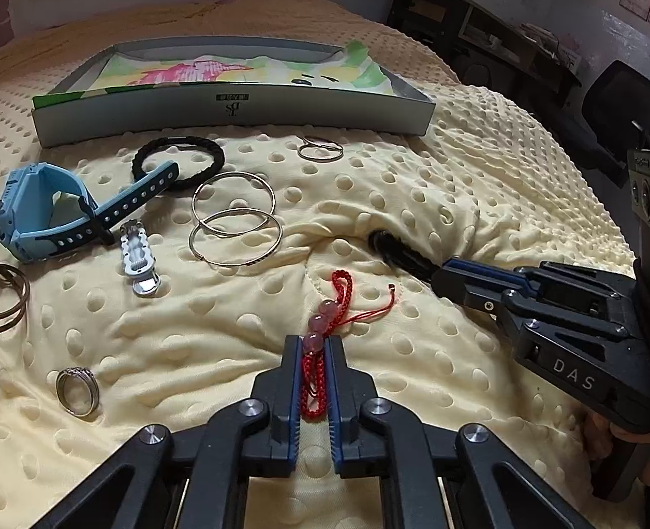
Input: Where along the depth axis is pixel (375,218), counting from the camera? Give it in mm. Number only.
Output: 168
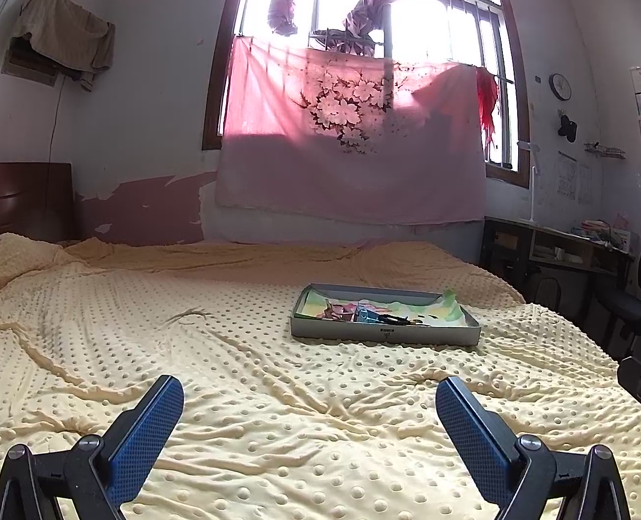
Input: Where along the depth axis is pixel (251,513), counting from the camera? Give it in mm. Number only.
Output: 157
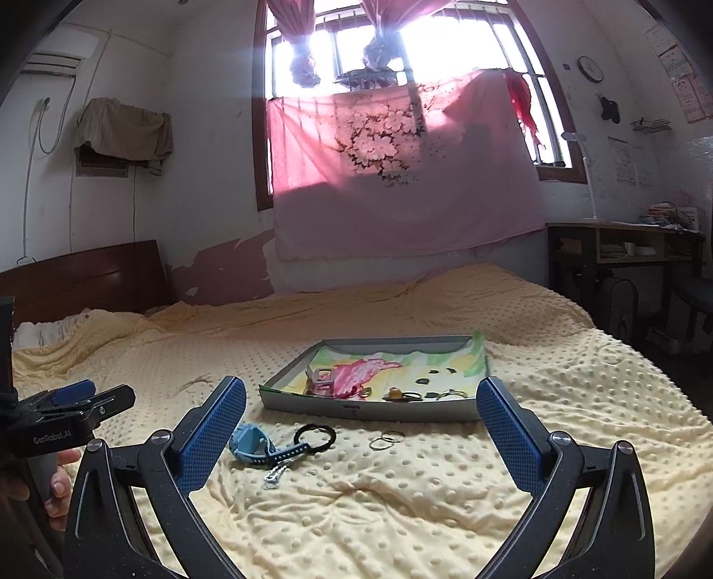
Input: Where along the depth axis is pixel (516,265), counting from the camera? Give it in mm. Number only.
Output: 1141
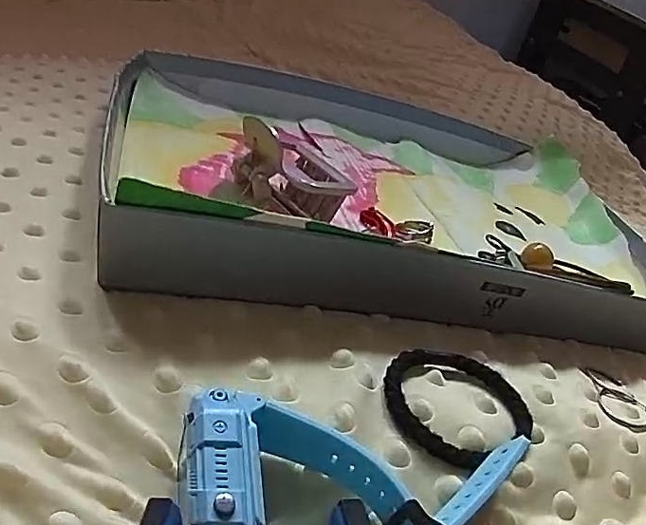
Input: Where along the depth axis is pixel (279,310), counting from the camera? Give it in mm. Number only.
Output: 220
